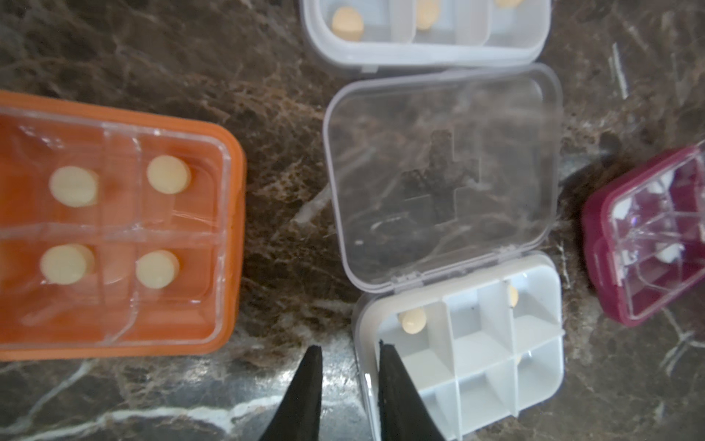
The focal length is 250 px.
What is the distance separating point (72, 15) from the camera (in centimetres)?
7.6

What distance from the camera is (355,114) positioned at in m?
0.098

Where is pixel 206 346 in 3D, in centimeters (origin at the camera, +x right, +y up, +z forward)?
(-4.5, -3.8, 7.9)

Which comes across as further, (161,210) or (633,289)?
(633,289)

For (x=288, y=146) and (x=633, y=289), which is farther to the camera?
(x=633, y=289)

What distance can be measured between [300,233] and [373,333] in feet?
0.147

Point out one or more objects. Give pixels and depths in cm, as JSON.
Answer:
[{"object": "white pillbox", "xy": [492, 344], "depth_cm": 10.3}]

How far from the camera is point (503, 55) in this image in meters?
0.091

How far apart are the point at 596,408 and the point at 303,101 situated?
0.748ft

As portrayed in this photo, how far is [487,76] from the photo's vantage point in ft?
0.356

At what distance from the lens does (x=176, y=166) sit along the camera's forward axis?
0.077 meters

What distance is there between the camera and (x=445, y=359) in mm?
97

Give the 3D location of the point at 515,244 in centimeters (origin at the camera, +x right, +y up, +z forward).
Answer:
(8.2, -1.1, 12.1)

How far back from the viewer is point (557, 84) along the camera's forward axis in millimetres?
117

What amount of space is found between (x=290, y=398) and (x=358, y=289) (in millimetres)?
46

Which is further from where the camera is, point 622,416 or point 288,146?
point 622,416

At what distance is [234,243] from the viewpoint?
81 millimetres

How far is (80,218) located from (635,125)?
24.4cm
